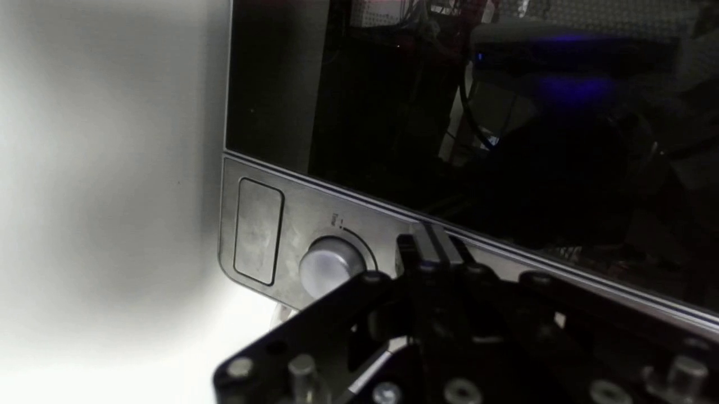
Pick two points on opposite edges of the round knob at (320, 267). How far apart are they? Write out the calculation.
Real size: about 3.3 cm
Edges: (300, 280), (354, 247)
Apparent size = sqrt((354 - 300)^2 + (280 - 247)^2) = 63 px
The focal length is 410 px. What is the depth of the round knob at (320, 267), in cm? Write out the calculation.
Distance = focal length * real size / apparent size = 410 * 3.3 / 63 = 21.5 cm
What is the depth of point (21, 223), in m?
0.145
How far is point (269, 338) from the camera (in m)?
0.095
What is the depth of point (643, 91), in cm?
14.0
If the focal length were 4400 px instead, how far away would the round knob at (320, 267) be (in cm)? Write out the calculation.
Distance = focal length * real size / apparent size = 4400 * 3.3 / 63 = 230.5 cm
